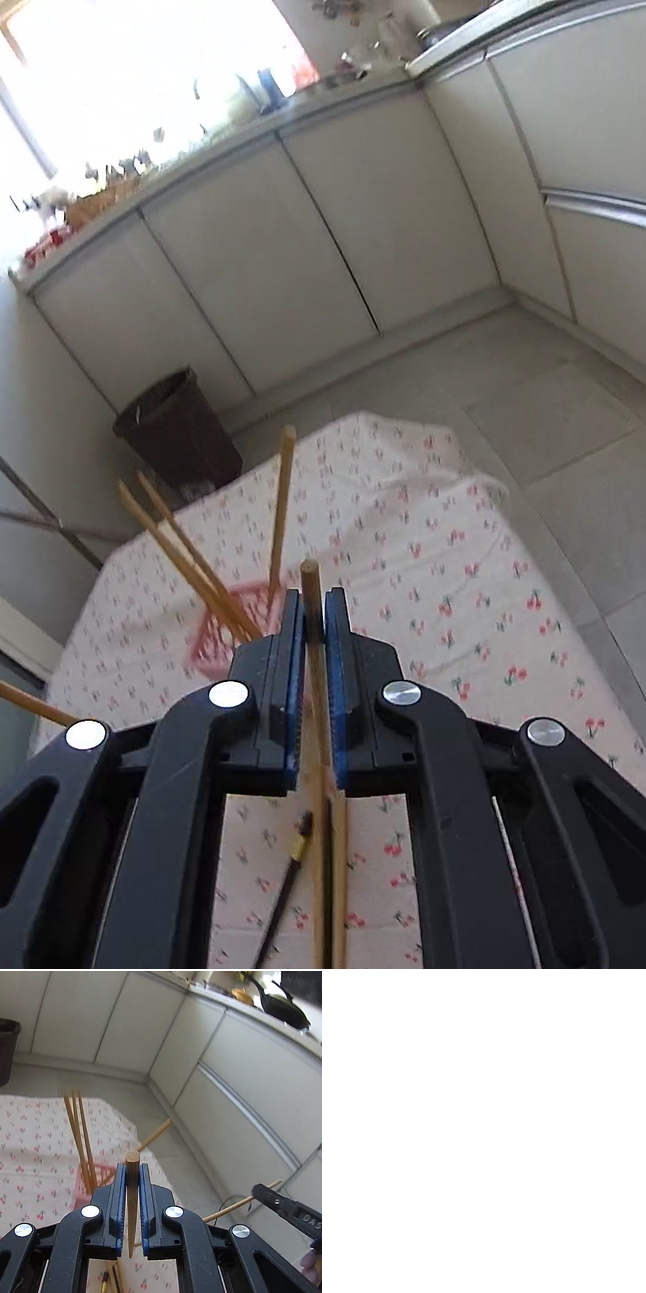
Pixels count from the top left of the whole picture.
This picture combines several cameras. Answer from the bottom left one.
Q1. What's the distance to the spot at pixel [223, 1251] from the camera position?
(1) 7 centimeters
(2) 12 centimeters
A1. 1

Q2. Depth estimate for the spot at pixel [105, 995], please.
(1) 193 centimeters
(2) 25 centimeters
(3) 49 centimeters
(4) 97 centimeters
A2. 4

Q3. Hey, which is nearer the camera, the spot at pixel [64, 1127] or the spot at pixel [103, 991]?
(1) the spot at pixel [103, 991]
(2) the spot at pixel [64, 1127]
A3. 2

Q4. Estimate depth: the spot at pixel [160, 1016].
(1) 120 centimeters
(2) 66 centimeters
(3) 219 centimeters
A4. 1

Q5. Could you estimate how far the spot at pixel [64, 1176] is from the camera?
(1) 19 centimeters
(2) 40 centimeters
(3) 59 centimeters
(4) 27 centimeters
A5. 2

